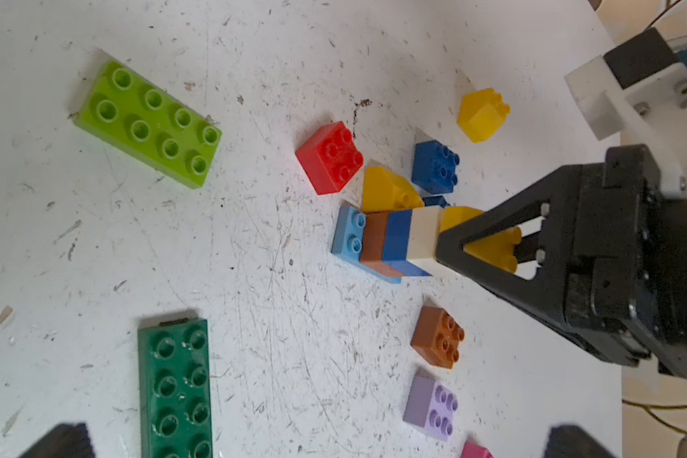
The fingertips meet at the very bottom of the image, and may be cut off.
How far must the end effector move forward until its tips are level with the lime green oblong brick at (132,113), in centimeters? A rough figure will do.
~14 cm
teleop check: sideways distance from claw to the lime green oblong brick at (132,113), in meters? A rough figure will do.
left: 0.08 m
